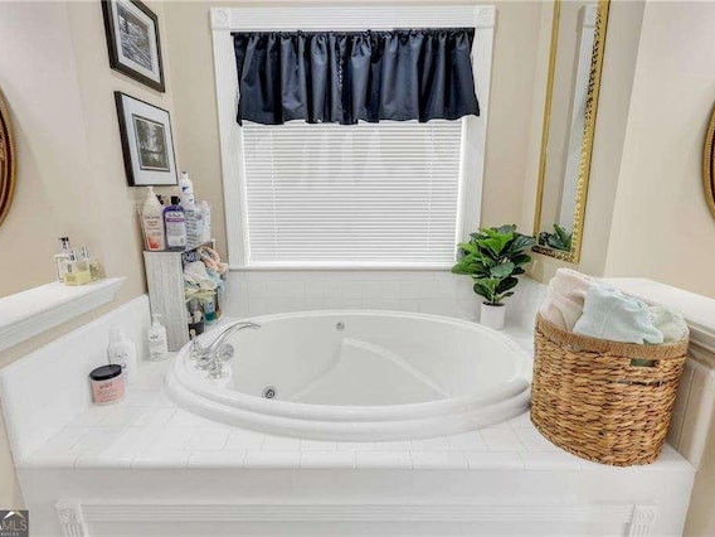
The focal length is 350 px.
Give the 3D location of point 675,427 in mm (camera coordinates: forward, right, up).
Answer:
(990, 882, -442)

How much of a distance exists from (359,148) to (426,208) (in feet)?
1.61

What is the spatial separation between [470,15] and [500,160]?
2.32ft

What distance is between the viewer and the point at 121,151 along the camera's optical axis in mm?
1357

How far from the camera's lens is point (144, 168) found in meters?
1.46

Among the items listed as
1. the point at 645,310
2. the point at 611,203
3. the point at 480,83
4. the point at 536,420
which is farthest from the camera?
the point at 480,83

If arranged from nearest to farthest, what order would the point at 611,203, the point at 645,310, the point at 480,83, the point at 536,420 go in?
the point at 645,310, the point at 536,420, the point at 611,203, the point at 480,83

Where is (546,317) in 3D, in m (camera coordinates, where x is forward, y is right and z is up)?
(0.99, 0.53, -0.13)

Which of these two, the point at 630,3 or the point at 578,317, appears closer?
the point at 578,317

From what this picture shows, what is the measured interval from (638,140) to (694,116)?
8.1 inches

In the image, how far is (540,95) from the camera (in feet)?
5.74

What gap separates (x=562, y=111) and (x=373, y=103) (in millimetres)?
877

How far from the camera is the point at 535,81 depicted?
5.86 ft

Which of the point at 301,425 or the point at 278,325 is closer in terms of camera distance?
the point at 301,425

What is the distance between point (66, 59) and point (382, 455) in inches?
61.7

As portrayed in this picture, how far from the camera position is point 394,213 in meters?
1.96

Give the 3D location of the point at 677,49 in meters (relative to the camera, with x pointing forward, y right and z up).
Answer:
(1.18, 1.06, 0.72)

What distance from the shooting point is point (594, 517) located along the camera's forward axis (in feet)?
3.13

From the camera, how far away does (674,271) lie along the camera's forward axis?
53.7 inches

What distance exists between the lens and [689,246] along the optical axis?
134 centimetres

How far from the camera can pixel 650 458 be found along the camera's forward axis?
928 mm

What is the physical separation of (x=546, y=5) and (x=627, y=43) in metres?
0.69
